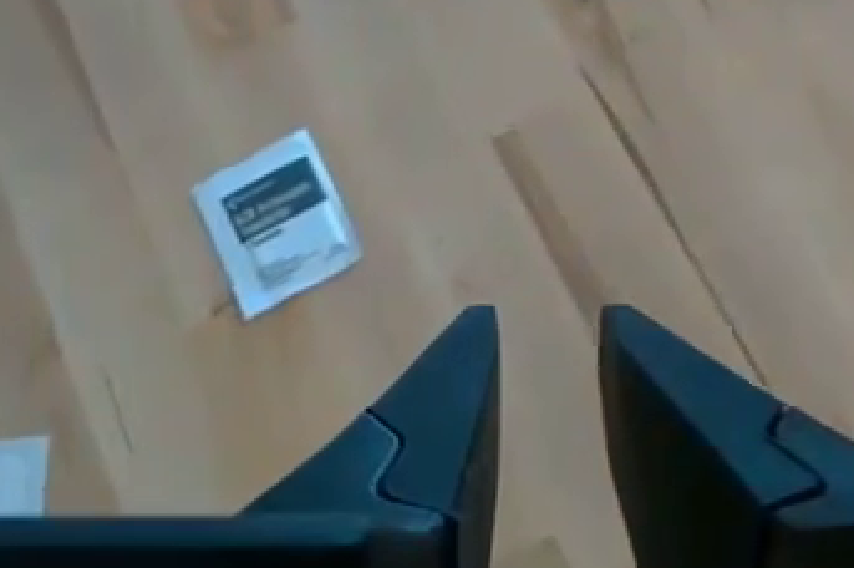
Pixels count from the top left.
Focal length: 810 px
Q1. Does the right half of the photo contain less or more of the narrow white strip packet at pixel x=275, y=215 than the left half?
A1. Less.

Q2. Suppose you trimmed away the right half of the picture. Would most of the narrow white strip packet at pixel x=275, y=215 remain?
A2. Yes.

